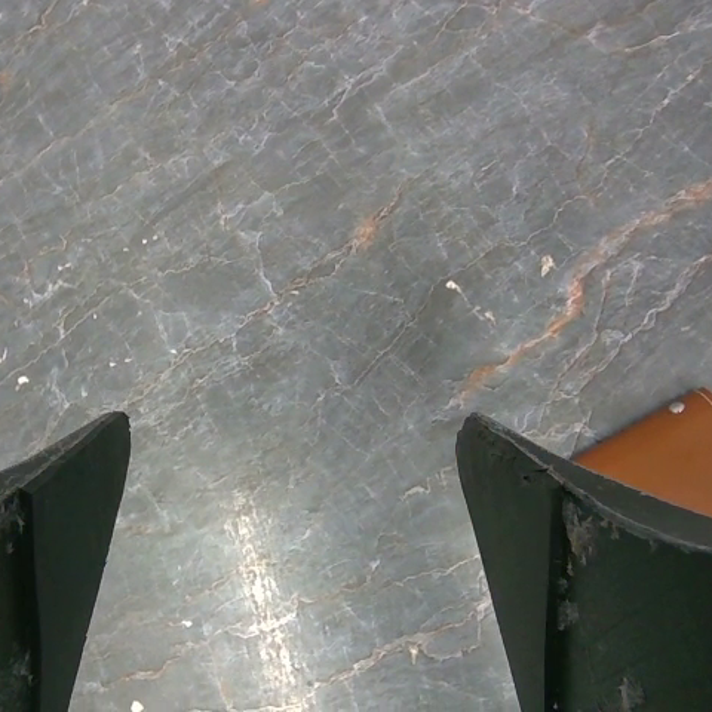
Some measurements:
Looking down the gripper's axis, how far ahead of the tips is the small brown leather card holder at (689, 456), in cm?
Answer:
5
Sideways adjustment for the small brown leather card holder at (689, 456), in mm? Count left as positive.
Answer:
-178
